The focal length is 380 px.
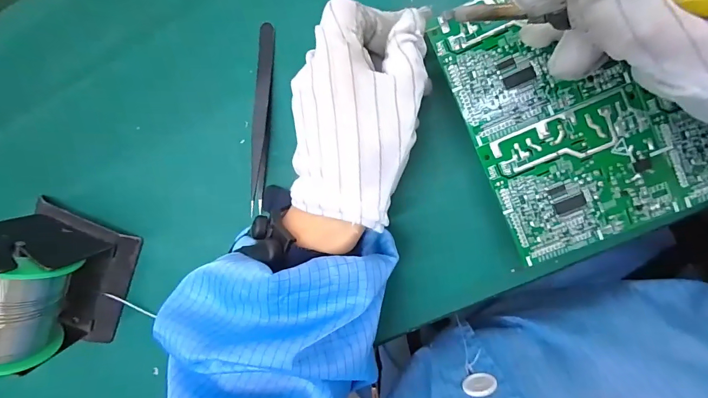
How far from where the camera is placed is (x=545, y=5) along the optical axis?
6.75 inches

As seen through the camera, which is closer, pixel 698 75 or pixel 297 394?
pixel 698 75

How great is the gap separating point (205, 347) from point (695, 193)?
295mm

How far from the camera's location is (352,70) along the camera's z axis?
190 mm

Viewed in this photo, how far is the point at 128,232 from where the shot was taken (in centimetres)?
29.6

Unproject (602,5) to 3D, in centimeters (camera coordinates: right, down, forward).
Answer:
(10.1, -7.9, 15.3)

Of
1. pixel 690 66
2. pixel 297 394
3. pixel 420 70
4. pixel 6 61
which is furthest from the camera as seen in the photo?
pixel 6 61

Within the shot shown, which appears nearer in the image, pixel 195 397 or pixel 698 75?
pixel 698 75

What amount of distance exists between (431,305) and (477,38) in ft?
0.62

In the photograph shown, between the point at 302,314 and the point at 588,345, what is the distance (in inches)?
6.61

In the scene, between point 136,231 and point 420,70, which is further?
point 136,231

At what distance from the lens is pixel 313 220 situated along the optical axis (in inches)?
8.84

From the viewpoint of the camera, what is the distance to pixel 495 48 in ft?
0.75

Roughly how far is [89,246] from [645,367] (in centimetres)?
36.0

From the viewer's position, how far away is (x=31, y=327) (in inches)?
10.14

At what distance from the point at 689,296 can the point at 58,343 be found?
42.0 centimetres

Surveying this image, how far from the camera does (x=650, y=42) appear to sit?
0.15 meters

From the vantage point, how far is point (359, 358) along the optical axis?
216 millimetres

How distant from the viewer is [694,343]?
8.14 inches

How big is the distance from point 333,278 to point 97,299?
8.36 inches

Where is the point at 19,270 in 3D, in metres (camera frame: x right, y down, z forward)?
(-0.196, 0.042, 0.228)

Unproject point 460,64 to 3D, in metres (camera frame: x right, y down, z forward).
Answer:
(0.066, -0.083, 0.233)

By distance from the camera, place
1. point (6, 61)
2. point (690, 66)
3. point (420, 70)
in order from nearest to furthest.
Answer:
1. point (690, 66)
2. point (420, 70)
3. point (6, 61)
